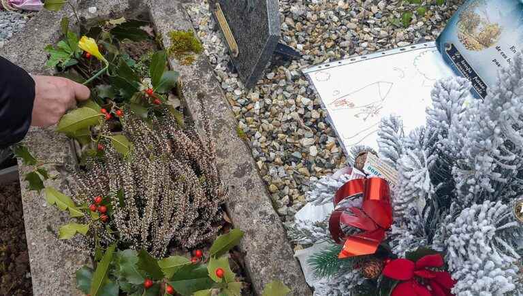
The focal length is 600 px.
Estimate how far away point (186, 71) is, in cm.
110.9
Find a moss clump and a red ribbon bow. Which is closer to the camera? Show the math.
Moss clump: at (184, 46), depth ≈ 115.1 cm
Red ribbon bow: at (362, 216), depth ≈ 74.7 cm
Compare the depths: 74.7 < 115.1
Closer to the camera: red ribbon bow
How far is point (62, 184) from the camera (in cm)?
93.2
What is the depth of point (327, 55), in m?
1.182
